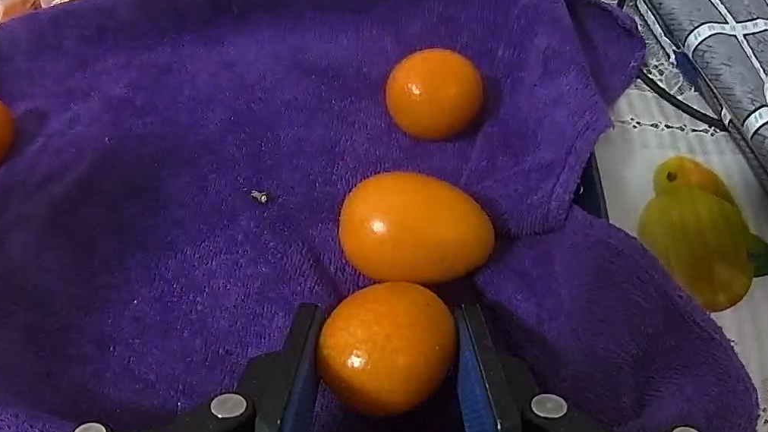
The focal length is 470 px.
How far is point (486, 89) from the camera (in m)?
0.17
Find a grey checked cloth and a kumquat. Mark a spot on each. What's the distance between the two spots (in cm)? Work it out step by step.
Grey checked cloth: at (728, 52), depth ≈ 14.3 cm
Kumquat: at (386, 351), depth ≈ 9.7 cm
Offset in the image plane ≈ 16.3 cm
Depth offset = 14.3 - 9.7 = 4.6 cm
Distance = sqrt(offset in the image plane^2 + depth offset^2) = sqrt(16.3^2 + 4.6^2) = 16.9 cm
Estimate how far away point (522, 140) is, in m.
0.14
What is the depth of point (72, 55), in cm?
21.3
